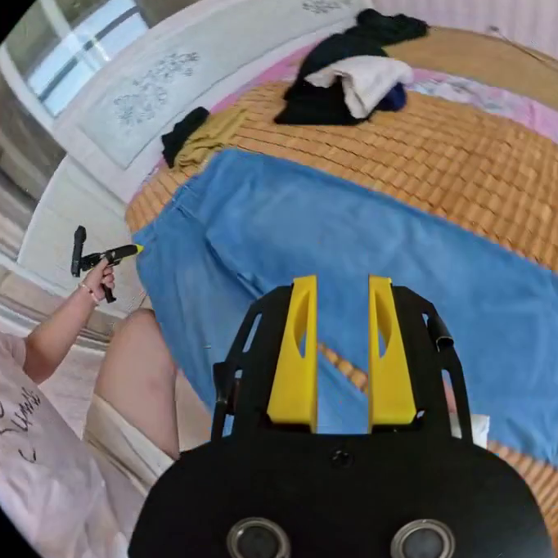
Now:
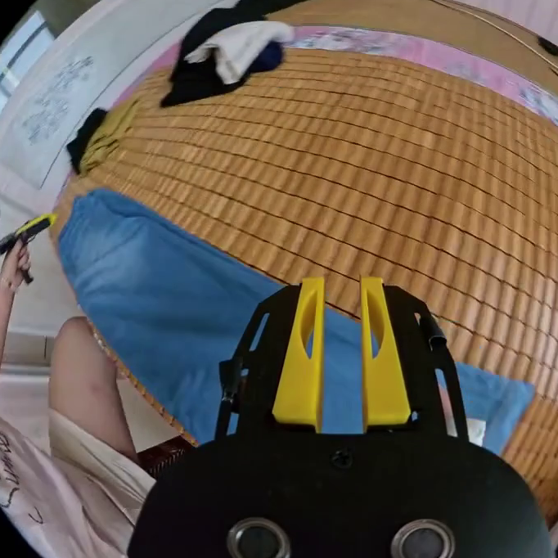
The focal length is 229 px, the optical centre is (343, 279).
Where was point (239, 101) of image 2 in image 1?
[365, 138]
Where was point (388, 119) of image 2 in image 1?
[513, 187]
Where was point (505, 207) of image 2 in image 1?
out of view
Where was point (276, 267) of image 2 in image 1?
hidden
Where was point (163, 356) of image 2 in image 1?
hidden
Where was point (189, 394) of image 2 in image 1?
hidden
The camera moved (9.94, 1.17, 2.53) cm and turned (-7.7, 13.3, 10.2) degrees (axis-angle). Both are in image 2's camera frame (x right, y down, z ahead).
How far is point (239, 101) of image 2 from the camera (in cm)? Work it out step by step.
In image 1: (365, 138)
Lens distortion: too large to triangulate
Estimated depth ≈ 34.7 cm
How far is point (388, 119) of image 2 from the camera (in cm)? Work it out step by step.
In image 1: (513, 187)
Lens distortion: too large to triangulate
Estimated depth ≈ 30.7 cm
